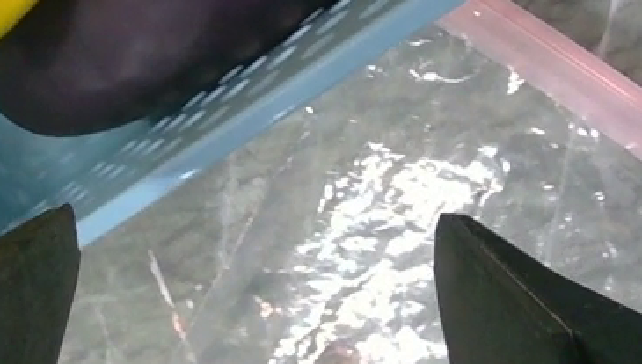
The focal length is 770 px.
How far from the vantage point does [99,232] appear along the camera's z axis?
172mm

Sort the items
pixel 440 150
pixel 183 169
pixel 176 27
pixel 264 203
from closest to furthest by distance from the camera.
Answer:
pixel 183 169
pixel 176 27
pixel 440 150
pixel 264 203

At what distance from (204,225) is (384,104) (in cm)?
8.0

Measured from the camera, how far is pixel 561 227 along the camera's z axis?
237mm

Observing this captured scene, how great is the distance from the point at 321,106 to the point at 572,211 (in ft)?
0.269

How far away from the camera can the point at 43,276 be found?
0.126 metres

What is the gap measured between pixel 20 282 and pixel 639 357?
0.282ft

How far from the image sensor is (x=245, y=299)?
0.279m

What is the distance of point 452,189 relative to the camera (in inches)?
9.42

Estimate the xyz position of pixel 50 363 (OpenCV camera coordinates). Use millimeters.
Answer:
(-47, 31, 132)

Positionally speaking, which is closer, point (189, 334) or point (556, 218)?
point (556, 218)

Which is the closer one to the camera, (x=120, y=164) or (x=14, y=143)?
(x=120, y=164)

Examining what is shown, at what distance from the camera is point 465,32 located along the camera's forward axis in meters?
0.205

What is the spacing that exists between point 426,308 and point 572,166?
0.070 meters

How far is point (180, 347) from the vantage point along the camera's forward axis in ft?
0.977

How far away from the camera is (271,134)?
24.6 cm

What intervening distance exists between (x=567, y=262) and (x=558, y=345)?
16.6cm

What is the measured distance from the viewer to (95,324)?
11.96 inches

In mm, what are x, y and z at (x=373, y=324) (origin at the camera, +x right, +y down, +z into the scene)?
(18, 49, 270)

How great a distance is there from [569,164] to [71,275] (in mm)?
147

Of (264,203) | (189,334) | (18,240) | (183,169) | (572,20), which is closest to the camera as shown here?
(18,240)

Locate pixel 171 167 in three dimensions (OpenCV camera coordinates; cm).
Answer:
(-3.2, -0.3, 16.2)
